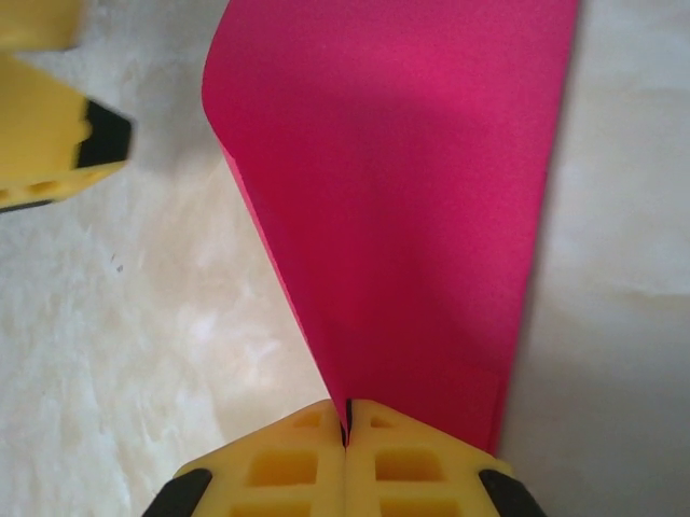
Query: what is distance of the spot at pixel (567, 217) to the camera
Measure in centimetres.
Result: Somewhere near 8.5 centimetres.
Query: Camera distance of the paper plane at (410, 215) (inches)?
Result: The paper plane at (410, 215) sits about 4.1 inches away.
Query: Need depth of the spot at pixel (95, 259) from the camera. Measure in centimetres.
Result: The depth is 20.4 centimetres.
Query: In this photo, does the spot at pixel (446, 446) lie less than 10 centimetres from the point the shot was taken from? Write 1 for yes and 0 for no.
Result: 1
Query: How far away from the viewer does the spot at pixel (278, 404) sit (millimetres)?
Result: Roughly 119 millimetres from the viewpoint.
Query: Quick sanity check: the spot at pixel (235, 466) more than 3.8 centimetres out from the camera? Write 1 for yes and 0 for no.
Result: 1
